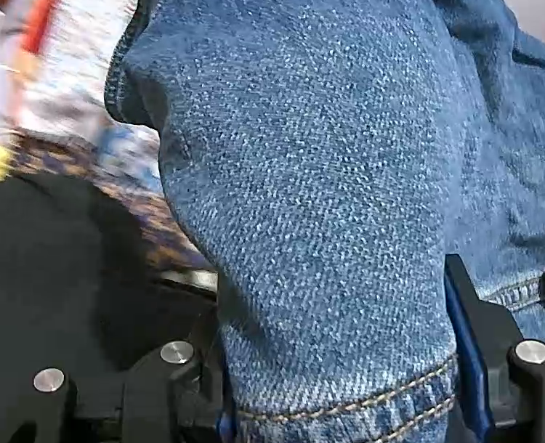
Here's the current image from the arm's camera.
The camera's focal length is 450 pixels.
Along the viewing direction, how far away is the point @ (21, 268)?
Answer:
Approximately 0.282m.
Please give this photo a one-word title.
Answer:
Denim
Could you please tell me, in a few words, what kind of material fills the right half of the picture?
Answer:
Blue denim fabric
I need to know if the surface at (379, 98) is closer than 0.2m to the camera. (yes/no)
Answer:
Yes.
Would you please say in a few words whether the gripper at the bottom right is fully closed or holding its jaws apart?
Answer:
Jaws apart, with fabric between
